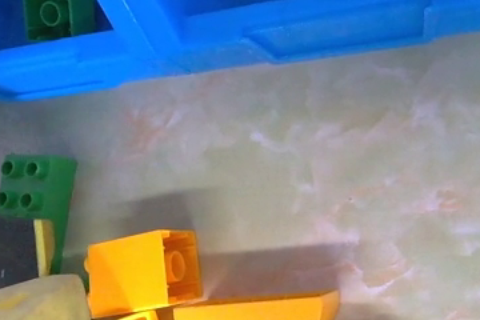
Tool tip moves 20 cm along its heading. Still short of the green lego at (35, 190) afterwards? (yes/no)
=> No
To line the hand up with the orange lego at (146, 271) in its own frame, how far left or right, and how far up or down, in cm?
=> left 6.6 / down 9.1
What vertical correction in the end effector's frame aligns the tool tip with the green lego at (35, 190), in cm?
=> down 8.4
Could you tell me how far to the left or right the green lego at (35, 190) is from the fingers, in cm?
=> left 13.5
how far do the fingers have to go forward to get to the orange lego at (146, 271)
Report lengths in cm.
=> 10.0
